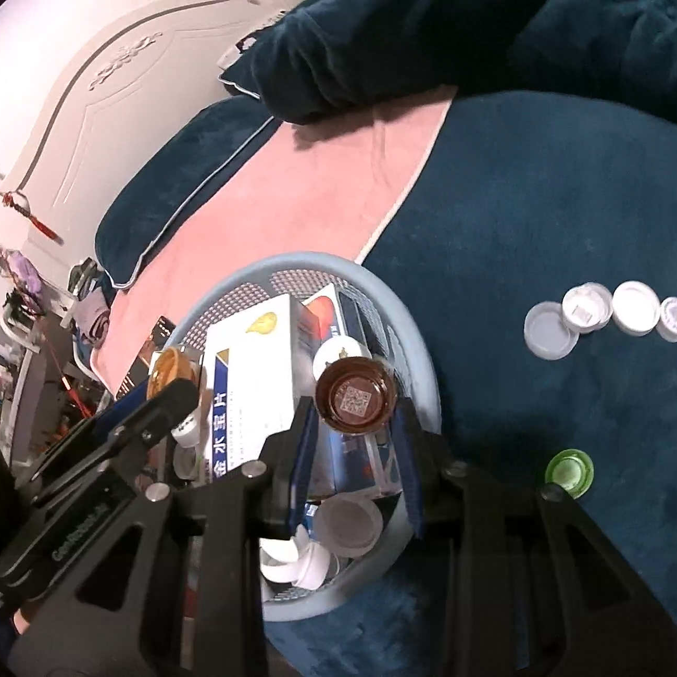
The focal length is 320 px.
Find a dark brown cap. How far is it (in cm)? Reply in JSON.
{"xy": [355, 395], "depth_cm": 13.3}
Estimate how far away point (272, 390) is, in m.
0.146
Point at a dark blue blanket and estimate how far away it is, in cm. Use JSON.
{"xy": [590, 155], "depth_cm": 23.1}
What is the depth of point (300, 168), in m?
0.481
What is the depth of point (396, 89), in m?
0.402
